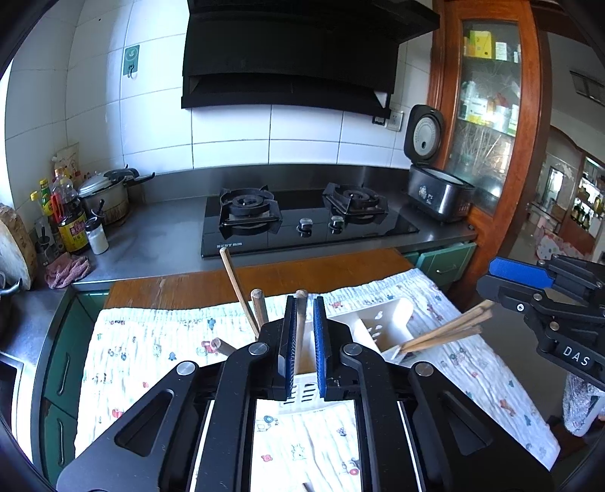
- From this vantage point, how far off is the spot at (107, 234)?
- 61 cm
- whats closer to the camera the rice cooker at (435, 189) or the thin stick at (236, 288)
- The thin stick
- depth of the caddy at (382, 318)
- 29 cm
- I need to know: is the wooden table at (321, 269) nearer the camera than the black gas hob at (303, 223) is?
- Yes
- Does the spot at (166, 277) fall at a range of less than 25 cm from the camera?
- No
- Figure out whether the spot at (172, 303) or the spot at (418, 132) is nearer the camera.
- The spot at (172, 303)
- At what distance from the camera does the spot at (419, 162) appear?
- 99 cm
